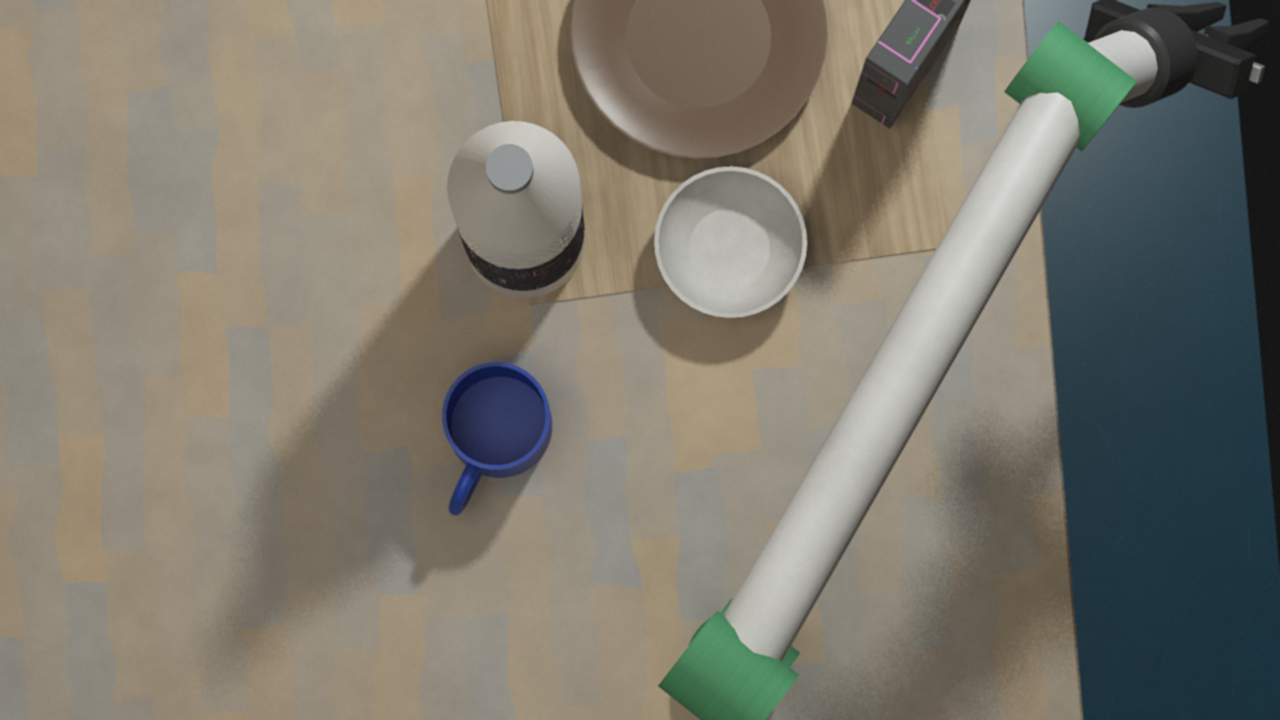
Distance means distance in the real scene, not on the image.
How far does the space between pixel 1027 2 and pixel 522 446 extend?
94.7 cm

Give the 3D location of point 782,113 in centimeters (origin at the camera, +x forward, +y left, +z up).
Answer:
(253.6, -10.3, 17.8)

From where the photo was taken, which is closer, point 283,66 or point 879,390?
point 879,390

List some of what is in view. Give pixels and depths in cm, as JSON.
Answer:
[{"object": "bowl", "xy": [730, 242], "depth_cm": 254.1}]

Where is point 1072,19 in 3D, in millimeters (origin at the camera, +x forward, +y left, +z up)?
(3261, -403, 317)

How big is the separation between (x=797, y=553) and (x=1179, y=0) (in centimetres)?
139.6

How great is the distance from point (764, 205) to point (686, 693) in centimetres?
63.2

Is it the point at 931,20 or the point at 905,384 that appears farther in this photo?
the point at 931,20

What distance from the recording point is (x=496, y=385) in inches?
99.64

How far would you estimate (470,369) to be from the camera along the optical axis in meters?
2.460

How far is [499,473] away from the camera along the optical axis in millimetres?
2487

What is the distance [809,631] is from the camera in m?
2.515

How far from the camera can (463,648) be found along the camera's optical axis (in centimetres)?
251.4

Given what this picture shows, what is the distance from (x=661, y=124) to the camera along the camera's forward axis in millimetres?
2542

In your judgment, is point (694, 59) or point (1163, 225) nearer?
point (694, 59)

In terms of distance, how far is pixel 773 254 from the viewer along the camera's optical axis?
8.326 feet

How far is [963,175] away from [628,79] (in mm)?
254

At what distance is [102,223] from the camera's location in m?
2.548
